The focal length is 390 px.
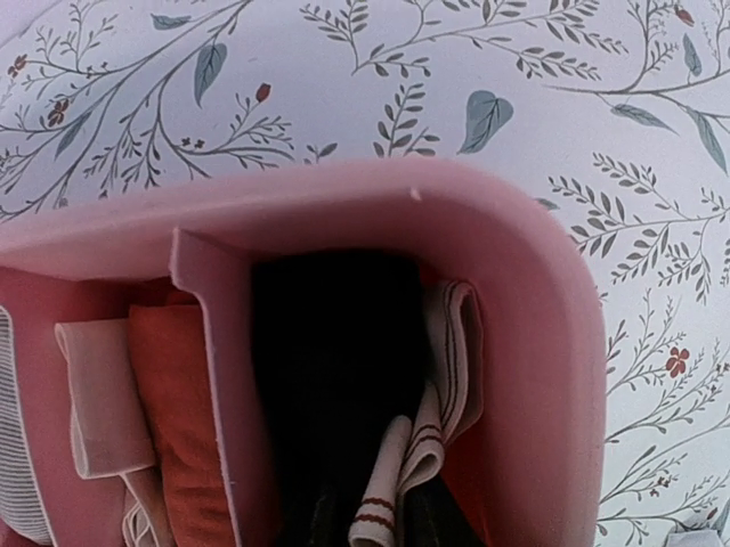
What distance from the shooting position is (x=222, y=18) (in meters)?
0.15

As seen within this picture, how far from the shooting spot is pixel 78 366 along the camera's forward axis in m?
0.08

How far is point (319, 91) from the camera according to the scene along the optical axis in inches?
5.55

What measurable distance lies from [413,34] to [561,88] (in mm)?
67

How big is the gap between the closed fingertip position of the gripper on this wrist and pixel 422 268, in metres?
0.05

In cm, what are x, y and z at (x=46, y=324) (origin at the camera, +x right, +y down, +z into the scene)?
(-8.9, 1.5, 8.2)

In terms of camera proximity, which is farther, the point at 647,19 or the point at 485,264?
the point at 647,19

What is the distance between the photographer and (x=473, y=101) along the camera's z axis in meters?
0.14

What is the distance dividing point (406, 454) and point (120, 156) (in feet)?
0.52

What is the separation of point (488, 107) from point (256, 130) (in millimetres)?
92

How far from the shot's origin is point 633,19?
14.3 centimetres

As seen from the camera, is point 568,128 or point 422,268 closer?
point 422,268

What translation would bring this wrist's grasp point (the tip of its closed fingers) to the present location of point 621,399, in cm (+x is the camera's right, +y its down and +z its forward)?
(10.2, 0.0, 3.5)

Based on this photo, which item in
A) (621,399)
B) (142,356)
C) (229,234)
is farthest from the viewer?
(621,399)

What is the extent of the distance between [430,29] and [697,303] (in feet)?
0.56

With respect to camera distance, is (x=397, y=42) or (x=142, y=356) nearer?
(x=142, y=356)

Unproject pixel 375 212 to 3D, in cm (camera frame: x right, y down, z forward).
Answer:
(0.1, -0.9, 6.2)

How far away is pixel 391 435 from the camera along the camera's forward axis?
80 millimetres

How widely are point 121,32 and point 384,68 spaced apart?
142mm

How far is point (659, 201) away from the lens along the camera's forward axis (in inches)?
5.31

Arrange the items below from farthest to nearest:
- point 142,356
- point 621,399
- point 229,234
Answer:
point 621,399 > point 142,356 > point 229,234

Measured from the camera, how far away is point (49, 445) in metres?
0.08

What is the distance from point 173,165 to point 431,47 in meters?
0.12

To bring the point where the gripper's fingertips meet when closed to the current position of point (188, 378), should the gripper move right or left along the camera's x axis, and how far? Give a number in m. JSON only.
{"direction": "left", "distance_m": 0.046}

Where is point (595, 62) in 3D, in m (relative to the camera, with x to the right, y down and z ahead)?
(0.106, -0.097, 0.141)

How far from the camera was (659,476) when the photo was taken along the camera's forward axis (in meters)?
0.12

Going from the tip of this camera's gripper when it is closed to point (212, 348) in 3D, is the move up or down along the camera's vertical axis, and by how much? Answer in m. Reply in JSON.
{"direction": "up", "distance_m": 0.038}
